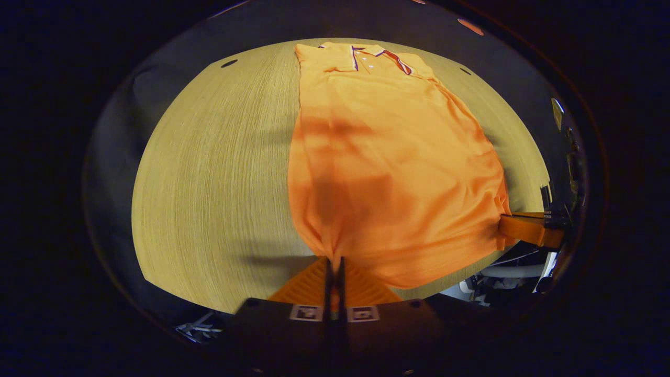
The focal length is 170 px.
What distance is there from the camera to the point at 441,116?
0.193m

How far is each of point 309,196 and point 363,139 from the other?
0.092 meters

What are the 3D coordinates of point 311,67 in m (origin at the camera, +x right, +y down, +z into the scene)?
(-0.041, -0.256, 0.219)

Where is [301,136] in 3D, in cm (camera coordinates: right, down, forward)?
(-3.7, -7.2, 17.4)

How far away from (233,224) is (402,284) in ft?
0.606

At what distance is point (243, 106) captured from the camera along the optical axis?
19.4cm

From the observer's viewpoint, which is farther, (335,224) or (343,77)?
(343,77)

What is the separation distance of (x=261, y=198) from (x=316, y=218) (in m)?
0.060

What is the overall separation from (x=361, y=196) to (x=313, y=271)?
8.7 centimetres

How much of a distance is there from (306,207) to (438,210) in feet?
0.444

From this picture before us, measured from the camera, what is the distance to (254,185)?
0.522 feet

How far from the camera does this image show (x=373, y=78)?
8.30 inches

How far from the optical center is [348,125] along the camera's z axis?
0.589 feet

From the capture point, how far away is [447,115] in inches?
7.65

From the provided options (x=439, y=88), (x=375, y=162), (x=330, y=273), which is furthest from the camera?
(x=439, y=88)

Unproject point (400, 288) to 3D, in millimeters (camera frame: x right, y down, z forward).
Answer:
(68, 111, 137)

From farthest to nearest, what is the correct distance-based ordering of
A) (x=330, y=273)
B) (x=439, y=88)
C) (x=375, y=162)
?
(x=439, y=88) → (x=375, y=162) → (x=330, y=273)

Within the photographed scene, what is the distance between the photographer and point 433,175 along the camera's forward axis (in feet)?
0.537

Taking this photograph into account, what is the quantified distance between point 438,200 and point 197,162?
303mm

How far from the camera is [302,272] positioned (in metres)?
0.115

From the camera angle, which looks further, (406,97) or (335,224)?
(406,97)

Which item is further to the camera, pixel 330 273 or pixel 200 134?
pixel 200 134

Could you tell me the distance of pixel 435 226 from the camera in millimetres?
147
